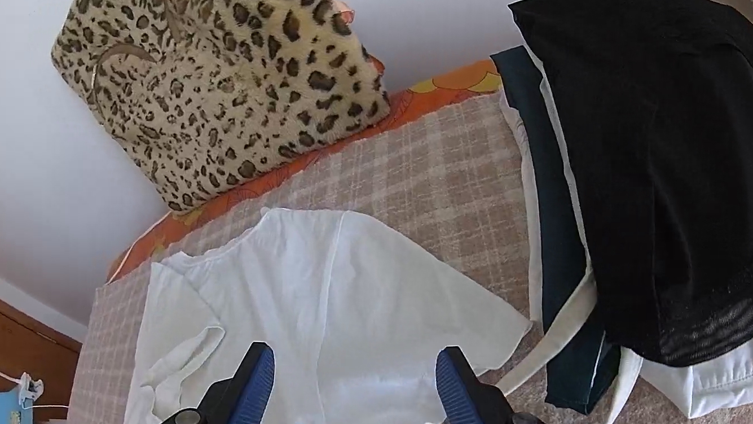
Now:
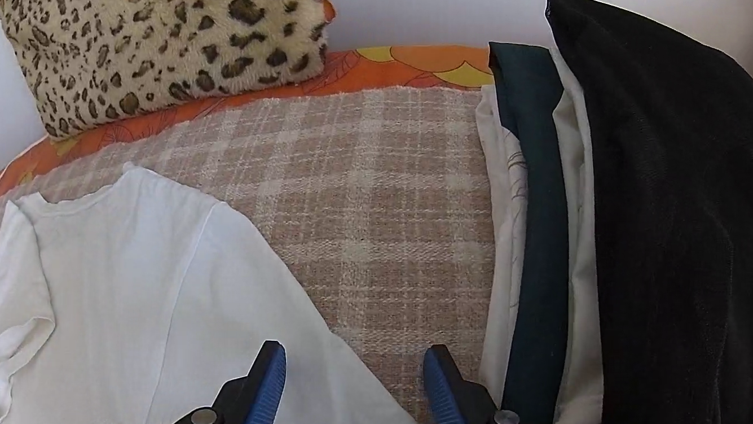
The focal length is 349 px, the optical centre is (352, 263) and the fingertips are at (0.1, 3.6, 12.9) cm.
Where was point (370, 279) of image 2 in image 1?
[457, 228]
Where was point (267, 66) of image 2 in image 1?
[350, 117]
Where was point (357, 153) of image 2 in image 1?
[430, 157]
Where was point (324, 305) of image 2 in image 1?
[433, 251]
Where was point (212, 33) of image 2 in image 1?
[301, 103]
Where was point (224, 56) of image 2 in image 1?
[316, 117]
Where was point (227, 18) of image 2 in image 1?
[309, 89]
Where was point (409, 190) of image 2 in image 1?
[469, 169]
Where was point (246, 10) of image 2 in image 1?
[321, 81]
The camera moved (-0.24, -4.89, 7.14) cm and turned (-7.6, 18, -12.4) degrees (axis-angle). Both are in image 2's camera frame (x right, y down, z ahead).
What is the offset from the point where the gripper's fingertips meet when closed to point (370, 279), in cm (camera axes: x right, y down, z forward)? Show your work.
Match in image 1: (457, 228)
Lens distortion: small
Corrected for the turn = (457, 228) rotated by (7.6, -18, 12.4) degrees = (356, 194)
Parallax in y = 194 − 279 = -85 px
Pixels from centre = 194 − 263 = -69 px
Depth = (focal length × move down − pixels from centre × move ahead) / parallax = (349 × (-4.89) − (-69) × 7.14) / (-85) = (-1706.61 − (-492.66)) / (-85) = -1213.95 / (-85) = 14.3 cm
Right of the camera = (x − centre x) × depth / focal length = (370 − 352) × 14.3 / 349 = 0.7 cm
Down from the camera = (y − centre y) × depth / focal length = (279 − 263) × 14.3 / 349 = 0.7 cm
Offset = (right, down, depth) − fingertips = (0.7, 0.7, 14.3) − (0.1, 3.6, 12.9) = (0.6, -2.9, 1.4) cm
Is that point where the fingertips would close? no
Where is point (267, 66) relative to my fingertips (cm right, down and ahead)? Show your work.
Match in image 1: (350, 117)
Lens distortion: too large to triangulate
Depth ≈ 20.7 cm
Right of the camera ≈ -5.8 cm
Down from the camera ≈ -13.4 cm
Offset = (right, down, depth) − fingertips = (-5.8, -13.4, 20.7) − (0.1, 3.6, 12.9) = (-5.9, -17.0, 7.8) cm
Is that point where the fingertips would close? no
